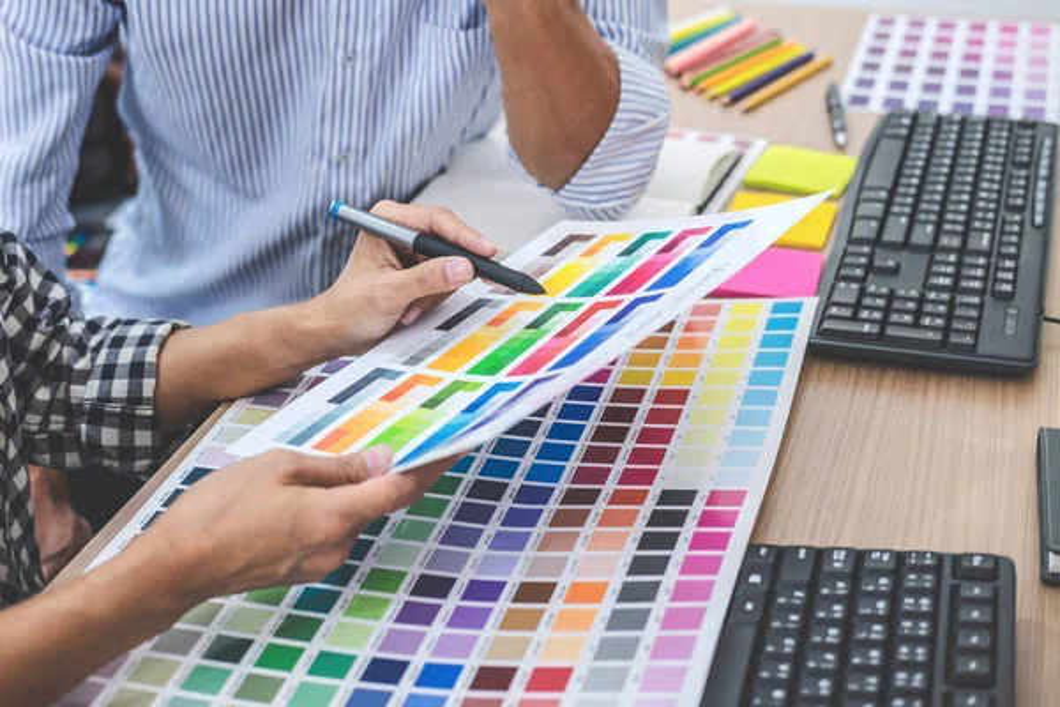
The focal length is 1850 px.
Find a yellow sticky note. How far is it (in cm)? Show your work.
Location: (801, 172)
Edges: (748, 170), (852, 172)
Span in the image = sqrt((852 - 748)**2 + (172 - 170)**2) = 104 px
True span ~ 7.4 cm
Distance from the camera = focal length * true span / span in the image = 1850 * 7.4 / 104 = 131.6 cm
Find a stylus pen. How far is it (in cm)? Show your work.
Location: (435, 248)
Edges: (331, 207), (543, 290)
Span in the image = sqrt((543 - 331)**2 + (290 - 207)**2) = 228 px
True span ~ 13.4 cm
Distance from the camera = focal length * true span / span in the image = 1850 * 13.4 / 228 = 108.7 cm
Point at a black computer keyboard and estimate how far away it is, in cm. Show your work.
Location: (944, 246)
Edges: (894, 361), (997, 119)
Span in the image = sqrt((997 - 894)**2 + (361 - 119)**2) = 263 px
True span ~ 16.6 cm
Distance from the camera = focal length * true span / span in the image = 1850 * 16.6 / 263 = 116.8 cm
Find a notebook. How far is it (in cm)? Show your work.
Location: (537, 207)
Edges: (417, 200), (732, 172)
Span in the image = sqrt((732 - 417)**2 + (200 - 172)**2) = 316 px
True span ~ 22.3 cm
Distance from the camera = focal length * true span / span in the image = 1850 * 22.3 / 316 = 130.6 cm
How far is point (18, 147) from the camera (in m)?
1.28
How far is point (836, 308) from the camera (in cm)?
111.8
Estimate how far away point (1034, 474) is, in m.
1.01
